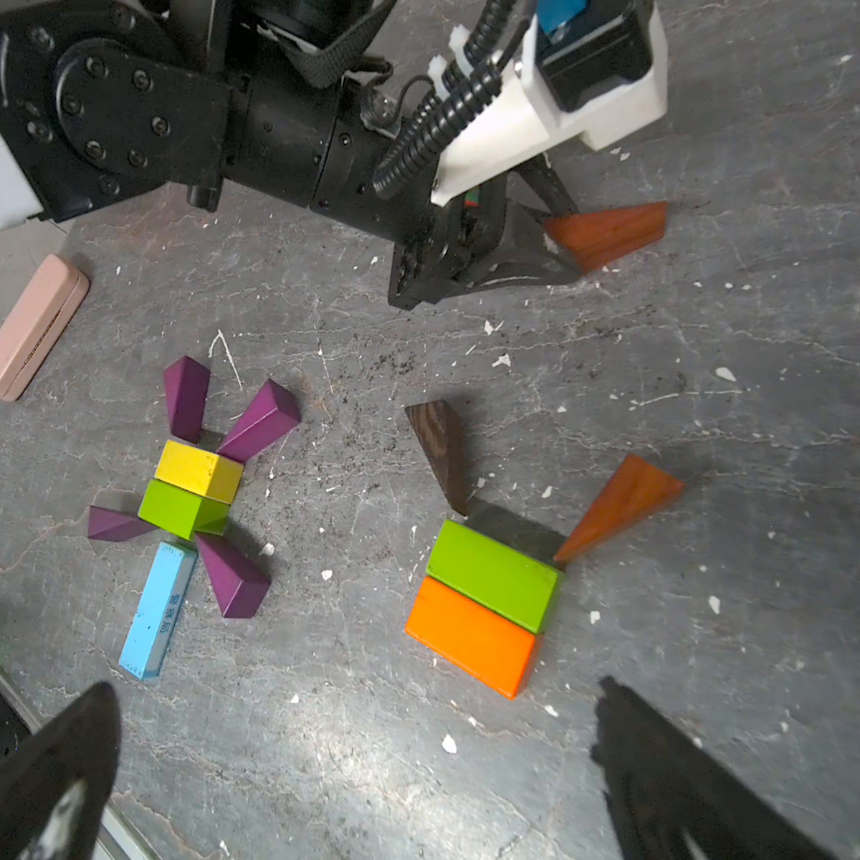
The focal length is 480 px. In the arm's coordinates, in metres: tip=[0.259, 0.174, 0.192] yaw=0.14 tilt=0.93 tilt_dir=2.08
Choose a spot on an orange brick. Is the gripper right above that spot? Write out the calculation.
Orange brick: at (470, 634)
Going straight down, the gripper lands at: (514, 669)
Gap right in the image: about -0.020 m
Gap up in the image: about 0.014 m
Image right, in the arm's axes = (cos(yaw), sin(yaw)) = (cos(0.14), sin(0.14)) = (0.990, 0.140)
Image up, in the arm's axes = (-sin(yaw), cos(yaw)) = (-0.140, 0.990)
Move = gap right * image right + gap up * image up = -0.020 * (0.990, 0.140) + 0.014 * (-0.140, 0.990) = (-0.022, 0.011) m
New position = tip + move = (0.259, 0.174) + (-0.022, 0.011) = (0.237, 0.185) m
Distance to move = sqrt((-0.022)^2 + 0.011^2) = 0.025 m
Lined up (within 0.02 m)? 0.025 >= 0.02, so no
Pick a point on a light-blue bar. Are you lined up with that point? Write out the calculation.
Light-blue bar: at (158, 609)
Going straight down, the gripper lands at: (514, 669)
Gap right in the image: about -0.251 m
Gap up in the image: about 0.030 m
Image right, in the arm's axes = (cos(yaw), sin(yaw)) = (cos(0.14), sin(0.14)) = (0.990, 0.140)
Image up, in the arm's axes = (-sin(yaw), cos(yaw)) = (-0.140, 0.990)
Move = gap right * image right + gap up * image up = -0.251 * (0.990, 0.140) + 0.030 * (-0.140, 0.990) = (-0.253, -0.005) m
New position = tip + move = (0.259, 0.174) + (-0.253, -0.005) = (0.006, 0.169) m
Distance to move = sqrt((-0.253)^2 + (-0.005)^2) = 0.253 m
Lined up (within 0.02 m)? 0.253 >= 0.02, so no
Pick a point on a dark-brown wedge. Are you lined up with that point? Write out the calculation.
Dark-brown wedge: at (440, 454)
Going straight down, the gripper lands at: (514, 669)
Gap right in the image: about -0.029 m
Gap up in the image: about 0.100 m
Image right, in the arm's axes = (cos(yaw), sin(yaw)) = (cos(0.14), sin(0.14)) = (0.990, 0.140)
Image up, in the arm's axes = (-sin(yaw), cos(yaw)) = (-0.140, 0.990)
Move = gap right * image right + gap up * image up = -0.029 * (0.990, 0.140) + 0.100 * (-0.140, 0.990) = (-0.043, 0.095) m
New position = tip + move = (0.259, 0.174) + (-0.043, 0.095) = (0.216, 0.269) m
Distance to move = sqrt((-0.043)^2 + 0.095^2) = 0.104 m
Lined up (within 0.02 m)? 0.104 >= 0.02, so no
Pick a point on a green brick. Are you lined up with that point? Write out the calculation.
Green brick: at (183, 509)
Going straight down, the gripper lands at: (514, 669)
Gap right in the image: about -0.221 m
Gap up in the image: about 0.091 m
Image right, in the arm's axes = (cos(yaw), sin(yaw)) = (cos(0.14), sin(0.14)) = (0.990, 0.140)
Image up, in the arm's axes = (-sin(yaw), cos(yaw)) = (-0.140, 0.990)
Move = gap right * image right + gap up * image up = -0.221 * (0.990, 0.140) + 0.091 * (-0.140, 0.990) = (-0.232, 0.059) m
New position = tip + move = (0.259, 0.174) + (-0.232, 0.059) = (0.027, 0.233) m
Distance to move = sqrt((-0.232)^2 + 0.059^2) = 0.239 m
Lined up (within 0.02 m)? 0.239 >= 0.02, so no
